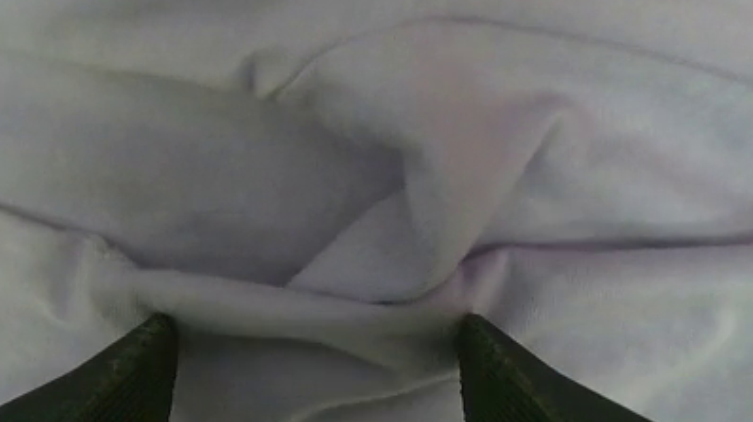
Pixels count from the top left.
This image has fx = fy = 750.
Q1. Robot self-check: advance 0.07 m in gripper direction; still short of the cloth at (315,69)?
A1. No

